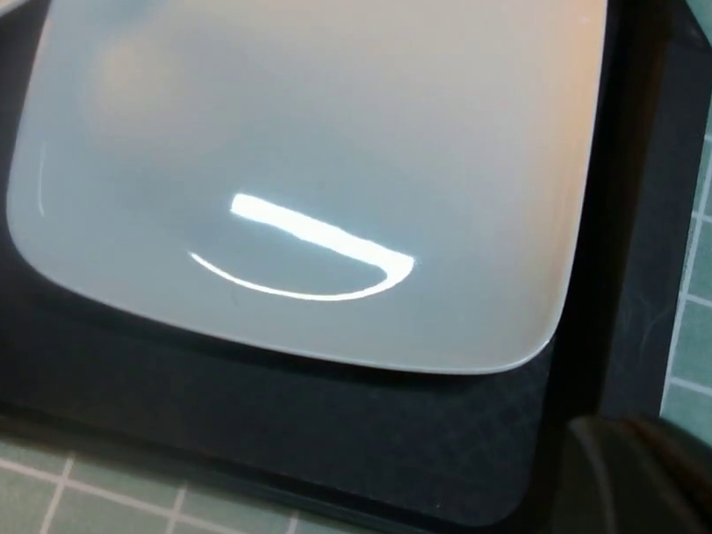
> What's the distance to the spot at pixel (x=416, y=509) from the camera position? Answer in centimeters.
33.5 centimetres, roughly.
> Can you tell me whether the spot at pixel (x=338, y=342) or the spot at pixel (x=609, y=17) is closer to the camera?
The spot at pixel (x=338, y=342), by the look of it.
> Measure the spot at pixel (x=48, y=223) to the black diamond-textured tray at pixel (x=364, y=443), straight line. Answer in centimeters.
They're about 16.1 centimetres apart.
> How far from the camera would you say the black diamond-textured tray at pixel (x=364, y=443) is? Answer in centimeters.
33.7 centimetres from the camera.
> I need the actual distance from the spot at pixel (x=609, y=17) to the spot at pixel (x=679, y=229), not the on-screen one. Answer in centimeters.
About 11.4 centimetres apart.
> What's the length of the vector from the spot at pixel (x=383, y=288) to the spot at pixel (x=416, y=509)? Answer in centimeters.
Looks like 9.4 centimetres.
